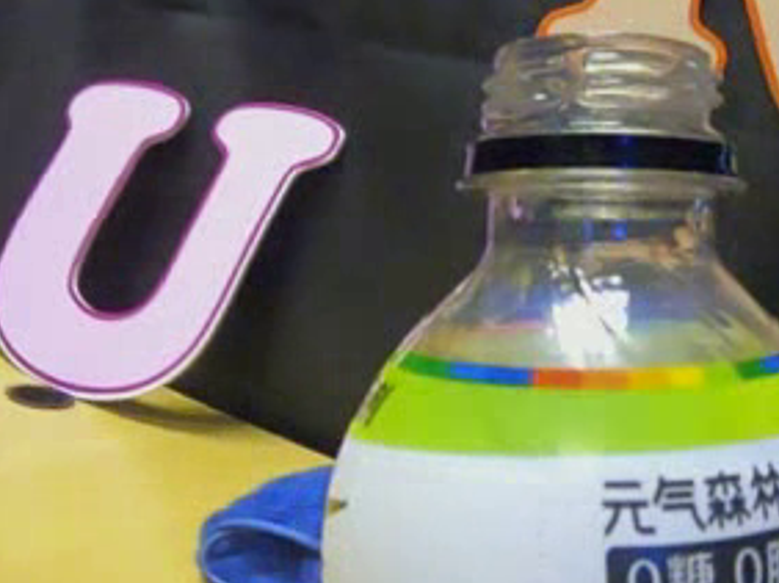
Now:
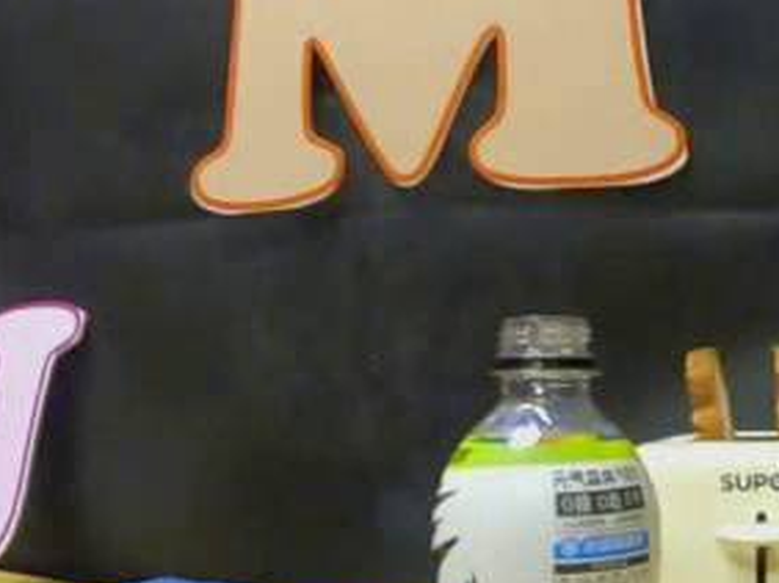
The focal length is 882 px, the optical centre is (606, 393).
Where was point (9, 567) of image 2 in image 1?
[183, 390]
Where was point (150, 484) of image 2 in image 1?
[365, 328]
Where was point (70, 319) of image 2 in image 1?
[326, 134]
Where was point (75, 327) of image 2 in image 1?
[330, 145]
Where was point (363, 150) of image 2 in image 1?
[752, 57]
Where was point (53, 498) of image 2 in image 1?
[254, 324]
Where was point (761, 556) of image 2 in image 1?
out of view
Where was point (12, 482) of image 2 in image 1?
[210, 297]
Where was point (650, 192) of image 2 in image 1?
out of view
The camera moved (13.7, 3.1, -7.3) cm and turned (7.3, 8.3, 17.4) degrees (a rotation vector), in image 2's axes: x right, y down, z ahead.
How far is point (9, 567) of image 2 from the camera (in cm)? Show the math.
Match in image 1: (183, 390)
Lens distortion: too large to triangulate
Depth by eye: about 75.8 cm
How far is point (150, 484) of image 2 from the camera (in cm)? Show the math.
Match in image 1: (365, 328)
Lens distortion: too large to triangulate
Depth by eye: about 72.9 cm
